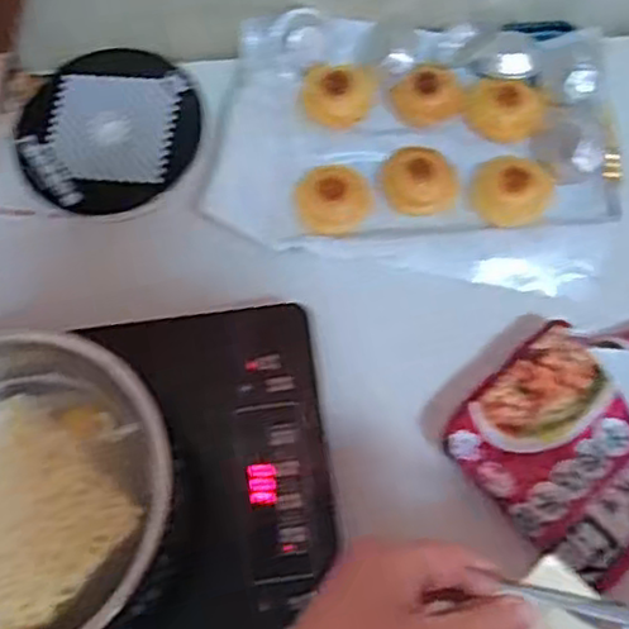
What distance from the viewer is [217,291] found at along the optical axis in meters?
0.674

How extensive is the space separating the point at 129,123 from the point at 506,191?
34.9 cm

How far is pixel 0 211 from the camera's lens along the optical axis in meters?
0.737

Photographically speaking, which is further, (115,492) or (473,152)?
(473,152)

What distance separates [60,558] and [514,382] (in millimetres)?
340

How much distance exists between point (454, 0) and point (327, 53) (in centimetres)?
13.7

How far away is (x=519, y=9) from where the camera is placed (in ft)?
2.570

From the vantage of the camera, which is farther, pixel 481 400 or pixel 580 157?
pixel 580 157

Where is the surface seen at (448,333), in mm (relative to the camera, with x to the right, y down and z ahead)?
(108, 15, 673)

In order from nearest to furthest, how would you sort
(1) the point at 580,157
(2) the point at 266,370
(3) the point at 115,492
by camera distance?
(3) the point at 115,492 → (2) the point at 266,370 → (1) the point at 580,157

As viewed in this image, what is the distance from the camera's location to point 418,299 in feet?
2.213

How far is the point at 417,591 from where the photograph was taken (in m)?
0.369

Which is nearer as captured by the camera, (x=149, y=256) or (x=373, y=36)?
(x=149, y=256)

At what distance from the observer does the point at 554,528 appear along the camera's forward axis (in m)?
0.595

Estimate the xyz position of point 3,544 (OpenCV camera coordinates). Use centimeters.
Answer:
(-20.2, 14.9, 54.5)

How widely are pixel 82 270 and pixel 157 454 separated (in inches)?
8.32

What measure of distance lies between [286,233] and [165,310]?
0.398 feet

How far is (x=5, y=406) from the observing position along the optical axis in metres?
0.590

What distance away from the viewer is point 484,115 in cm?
73.6

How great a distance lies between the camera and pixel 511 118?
0.732m

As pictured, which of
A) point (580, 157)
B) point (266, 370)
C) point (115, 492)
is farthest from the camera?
point (580, 157)

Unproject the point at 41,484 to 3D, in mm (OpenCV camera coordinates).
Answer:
(-183, 113, 559)

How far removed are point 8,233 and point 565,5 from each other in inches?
22.15
